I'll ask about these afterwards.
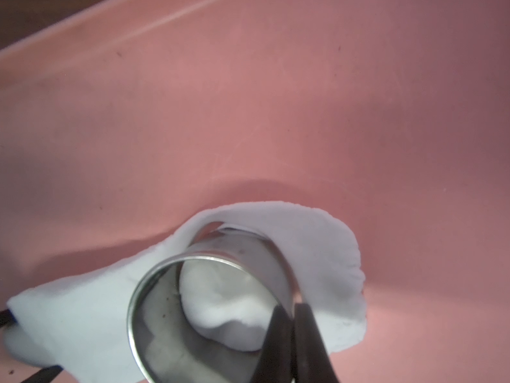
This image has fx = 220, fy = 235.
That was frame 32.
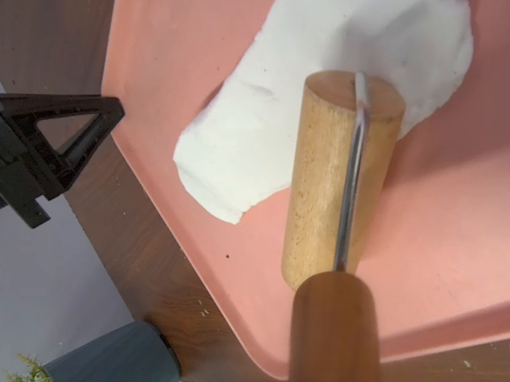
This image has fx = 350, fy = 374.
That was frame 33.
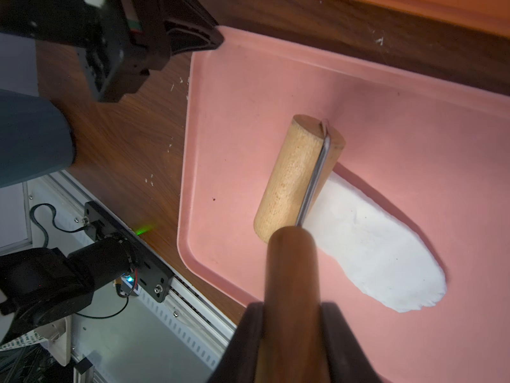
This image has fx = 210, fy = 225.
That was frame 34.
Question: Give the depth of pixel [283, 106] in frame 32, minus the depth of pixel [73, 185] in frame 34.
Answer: -12.6 in

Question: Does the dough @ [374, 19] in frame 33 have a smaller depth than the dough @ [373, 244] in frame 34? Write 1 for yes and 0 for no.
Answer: 1

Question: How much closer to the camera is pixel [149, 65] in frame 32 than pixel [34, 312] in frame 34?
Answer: 6.6 in

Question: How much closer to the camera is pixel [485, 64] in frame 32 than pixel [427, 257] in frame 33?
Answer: 2.9 in

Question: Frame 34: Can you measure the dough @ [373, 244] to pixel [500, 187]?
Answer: approx. 3.8 in

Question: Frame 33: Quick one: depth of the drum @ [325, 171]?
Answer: approx. 4.9 in

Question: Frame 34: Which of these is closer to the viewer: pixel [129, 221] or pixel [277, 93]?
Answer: pixel [277, 93]

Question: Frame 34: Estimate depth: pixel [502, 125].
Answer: approx. 5.1 in

